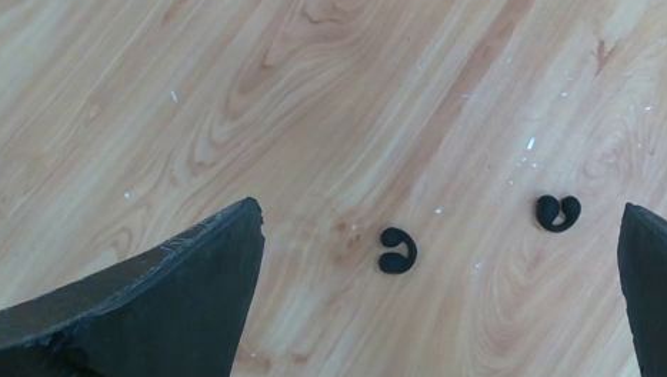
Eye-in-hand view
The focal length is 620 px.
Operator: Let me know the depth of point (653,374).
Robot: Point (653,374) sits about 11.7 centimeters away.
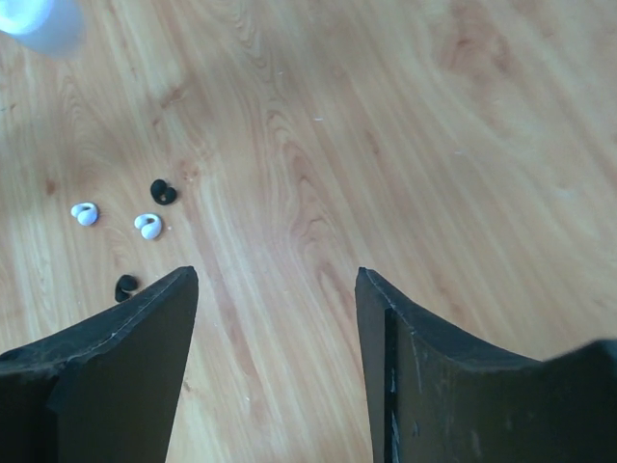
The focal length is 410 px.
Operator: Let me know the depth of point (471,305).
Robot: Point (471,305) sits about 32.1 centimeters away.
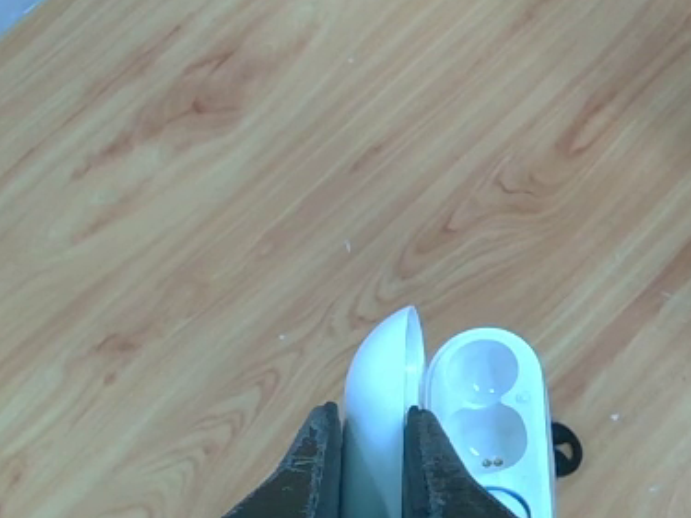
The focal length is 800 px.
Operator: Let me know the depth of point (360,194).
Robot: Point (360,194) sits about 47.5 centimeters away.
